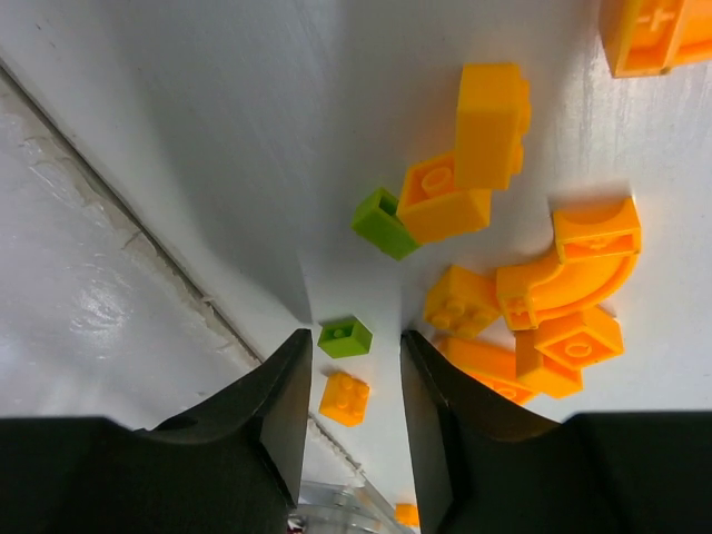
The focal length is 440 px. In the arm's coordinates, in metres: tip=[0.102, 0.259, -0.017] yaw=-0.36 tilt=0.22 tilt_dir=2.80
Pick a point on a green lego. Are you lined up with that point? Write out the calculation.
Green lego: at (376, 223)
Spot straight below the gripper: (355, 335)
Gap right in the image ≈ 0.006 m
Gap up in the image ≈ 0.057 m
Image right, in the arm's axes = (cos(yaw), sin(yaw)) = (cos(-0.36), sin(-0.36)) = (0.936, -0.352)
Image up, in the arm's axes = (-sin(yaw), cos(yaw)) = (0.352, 0.936)
Move = gap right × image right + gap up × image up = 0.006 × (0.936, -0.352) + 0.057 × (0.352, 0.936) = (0.026, 0.051) m
New position = tip + move = (0.102, 0.259) + (0.026, 0.051) = (0.128, 0.310) m
Length of the move = √(0.026² + 0.051²) = 0.057 m
Lined up (within 0.02 m)? 0.057 ≥ 0.02, so no
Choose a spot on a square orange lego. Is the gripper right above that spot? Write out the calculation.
Square orange lego: at (436, 210)
Spot straight below the gripper: (355, 335)
Gap right in the image ≈ 0.020 m
Gap up in the image ≈ 0.069 m
Image right, in the arm's axes = (cos(yaw), sin(yaw)) = (cos(-0.36), sin(-0.36)) = (0.936, -0.352)
Image up, in the arm's axes = (-sin(yaw), cos(yaw)) = (0.352, 0.936)
Move = gap right × image right + gap up × image up = 0.020 × (0.936, -0.352) + 0.069 × (0.352, 0.936) = (0.043, 0.058) m
New position = tip + move = (0.102, 0.259) + (0.043, 0.058) = (0.145, 0.317) m
Length of the move = √(0.043² + 0.058²) = 0.072 m
Lined up (within 0.02 m)? 0.072 ≥ 0.02, so no
